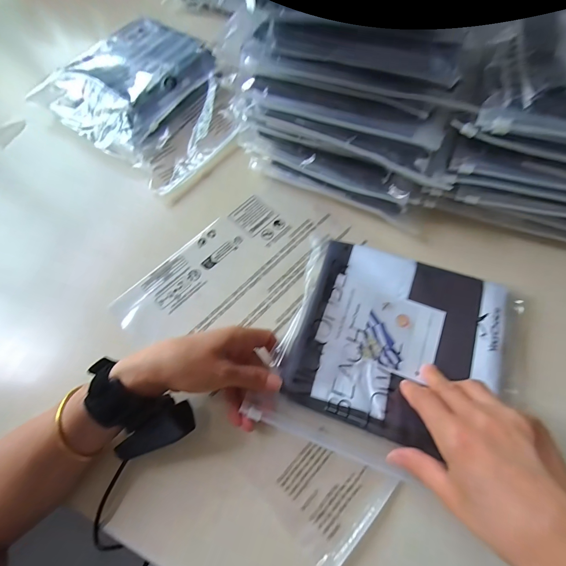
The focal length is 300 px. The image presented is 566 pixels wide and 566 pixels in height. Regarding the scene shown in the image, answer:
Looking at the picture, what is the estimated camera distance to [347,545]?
9.94 inches

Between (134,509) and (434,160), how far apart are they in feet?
1.47

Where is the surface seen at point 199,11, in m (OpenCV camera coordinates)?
(-0.193, -0.625, 0.693)

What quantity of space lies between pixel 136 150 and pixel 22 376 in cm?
144.2

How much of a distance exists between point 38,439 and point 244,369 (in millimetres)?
172

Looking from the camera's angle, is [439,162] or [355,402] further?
[439,162]

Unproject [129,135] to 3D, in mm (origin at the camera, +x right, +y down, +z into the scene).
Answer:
(-237, -228, 465)

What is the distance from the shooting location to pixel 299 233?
397mm

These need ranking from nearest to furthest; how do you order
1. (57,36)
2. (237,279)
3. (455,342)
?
(455,342) < (237,279) < (57,36)

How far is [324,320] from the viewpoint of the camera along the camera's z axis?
31.0 cm

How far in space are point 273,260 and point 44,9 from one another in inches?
43.13

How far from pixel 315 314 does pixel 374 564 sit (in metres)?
0.22

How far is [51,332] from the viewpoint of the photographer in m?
1.28

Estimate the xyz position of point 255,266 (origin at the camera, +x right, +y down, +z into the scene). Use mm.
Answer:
(-35, -21, 378)

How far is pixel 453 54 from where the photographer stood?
25.2 cm

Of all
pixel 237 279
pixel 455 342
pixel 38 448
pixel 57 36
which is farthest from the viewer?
pixel 57 36

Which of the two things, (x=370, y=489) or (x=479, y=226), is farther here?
(x=479, y=226)

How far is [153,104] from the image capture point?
475mm

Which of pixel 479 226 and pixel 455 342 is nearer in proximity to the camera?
pixel 455 342

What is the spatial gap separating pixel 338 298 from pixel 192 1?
0.79m

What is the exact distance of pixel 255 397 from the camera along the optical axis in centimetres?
29.4

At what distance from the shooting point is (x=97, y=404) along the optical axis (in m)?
0.24

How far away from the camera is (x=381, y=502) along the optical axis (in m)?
0.27
